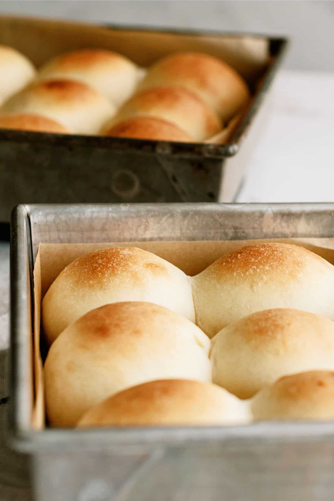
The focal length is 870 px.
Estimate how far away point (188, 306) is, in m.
0.466
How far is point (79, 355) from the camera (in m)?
0.393
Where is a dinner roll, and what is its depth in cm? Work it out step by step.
Location: (169, 406)
Endpoints: (80, 420), (244, 403)
Span in the image = sqrt((244 - 80)**2 + (420 - 403)**2) = 165 px
Physical span ~ 6.7 cm
Distance from the camera = focal length * physical span / span in the image = 870 * 6.7 / 165 = 35.3 cm
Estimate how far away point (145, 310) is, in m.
0.417
